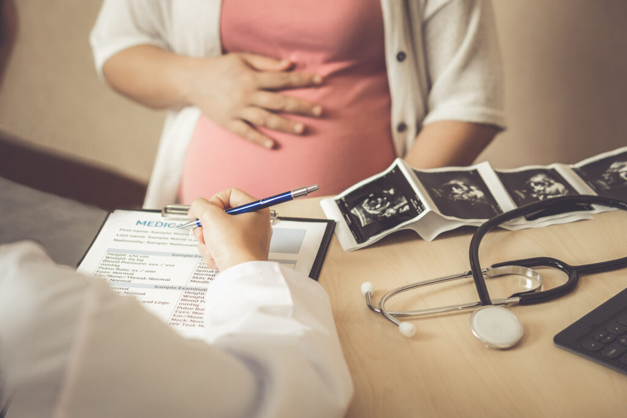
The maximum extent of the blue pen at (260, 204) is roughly 13.3 cm.
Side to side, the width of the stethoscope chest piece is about 4.2 cm.
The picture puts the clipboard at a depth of 55.1 cm.
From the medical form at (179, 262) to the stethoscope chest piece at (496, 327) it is 28.4 cm.
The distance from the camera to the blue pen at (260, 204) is 48.4 cm.
